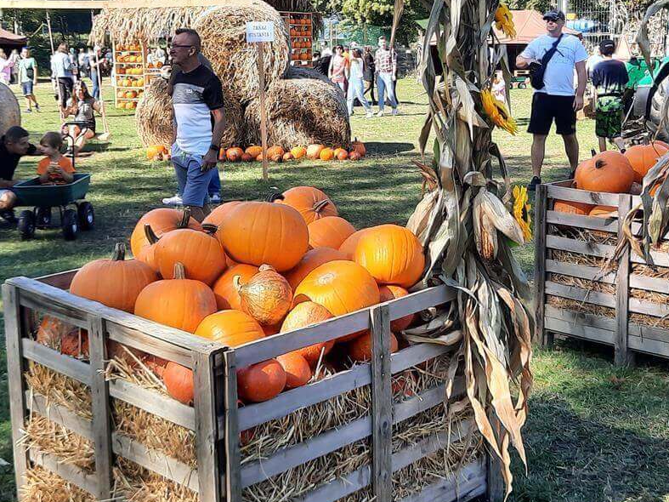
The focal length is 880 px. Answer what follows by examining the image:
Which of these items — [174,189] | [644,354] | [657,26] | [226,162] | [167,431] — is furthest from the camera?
[226,162]

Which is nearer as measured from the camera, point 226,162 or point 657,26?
point 657,26

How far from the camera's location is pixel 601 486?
3.97m

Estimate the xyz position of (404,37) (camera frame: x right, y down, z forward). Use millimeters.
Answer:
(4184, -12988, 53405)

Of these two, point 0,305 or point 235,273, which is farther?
point 0,305

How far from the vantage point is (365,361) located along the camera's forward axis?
3.05 meters

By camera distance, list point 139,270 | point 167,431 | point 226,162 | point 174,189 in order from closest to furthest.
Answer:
point 167,431
point 139,270
point 174,189
point 226,162

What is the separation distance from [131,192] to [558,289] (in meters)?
7.36

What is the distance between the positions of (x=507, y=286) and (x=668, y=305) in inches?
81.0

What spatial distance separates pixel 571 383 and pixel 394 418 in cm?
229

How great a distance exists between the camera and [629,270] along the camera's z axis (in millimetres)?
5221

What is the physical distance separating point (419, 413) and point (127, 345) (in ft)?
3.67

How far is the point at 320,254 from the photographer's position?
3482 mm

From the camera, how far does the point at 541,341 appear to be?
5.68 m

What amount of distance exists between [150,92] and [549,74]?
8012 millimetres

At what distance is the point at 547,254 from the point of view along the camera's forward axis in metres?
5.60

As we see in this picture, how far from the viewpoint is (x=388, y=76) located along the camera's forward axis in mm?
23654

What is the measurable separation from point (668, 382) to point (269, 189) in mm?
7443

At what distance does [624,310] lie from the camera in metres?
5.27

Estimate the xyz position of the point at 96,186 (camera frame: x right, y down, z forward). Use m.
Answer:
(-3.34, -0.90, 12.17)

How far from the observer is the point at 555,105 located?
10239 mm

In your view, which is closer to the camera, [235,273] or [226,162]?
[235,273]

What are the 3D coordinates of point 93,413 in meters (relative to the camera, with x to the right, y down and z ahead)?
(-0.80, 0.54, 2.93)
